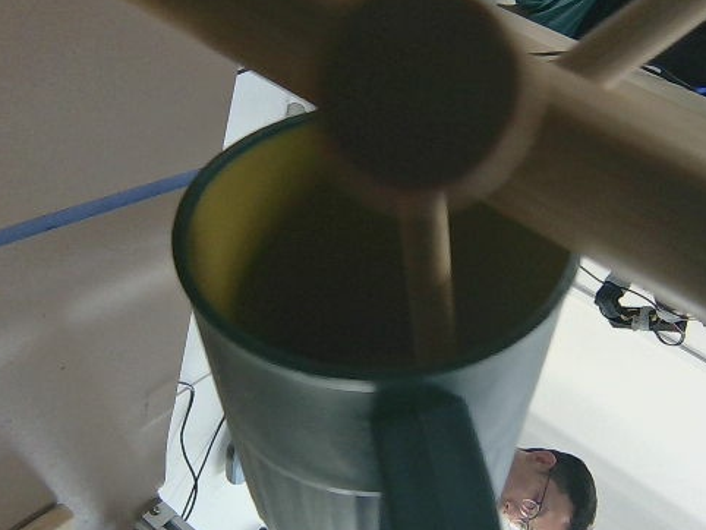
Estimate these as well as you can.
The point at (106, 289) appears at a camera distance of 444 millimetres.
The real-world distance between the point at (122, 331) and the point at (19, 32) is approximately 234 millimetres.
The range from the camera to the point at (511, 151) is 92 millimetres.
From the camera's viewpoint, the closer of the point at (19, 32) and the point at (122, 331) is the point at (19, 32).
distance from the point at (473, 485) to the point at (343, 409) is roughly 23 millimetres
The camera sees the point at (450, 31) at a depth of 90 millimetres.
